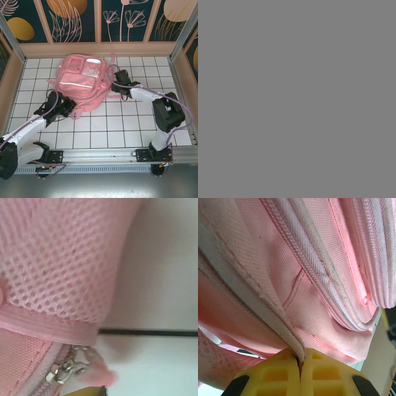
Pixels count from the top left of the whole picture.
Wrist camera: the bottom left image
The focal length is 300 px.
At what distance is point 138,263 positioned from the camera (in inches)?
6.98

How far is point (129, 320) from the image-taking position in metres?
0.173

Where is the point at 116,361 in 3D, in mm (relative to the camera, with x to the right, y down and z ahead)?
(10, 37, 172)

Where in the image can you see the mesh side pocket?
(60, 258)

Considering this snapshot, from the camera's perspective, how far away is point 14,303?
0.122 metres

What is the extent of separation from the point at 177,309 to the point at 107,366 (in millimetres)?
51

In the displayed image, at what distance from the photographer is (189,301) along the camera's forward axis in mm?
163

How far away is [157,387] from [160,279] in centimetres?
6.1

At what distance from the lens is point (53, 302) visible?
4.75 inches

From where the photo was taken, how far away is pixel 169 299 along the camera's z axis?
0.167m

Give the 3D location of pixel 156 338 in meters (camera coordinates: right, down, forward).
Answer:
(0.033, 0.024, 0.166)

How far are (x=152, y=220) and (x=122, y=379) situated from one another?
96 millimetres

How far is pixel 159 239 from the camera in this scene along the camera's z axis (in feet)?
0.577

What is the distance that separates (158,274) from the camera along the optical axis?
0.172m
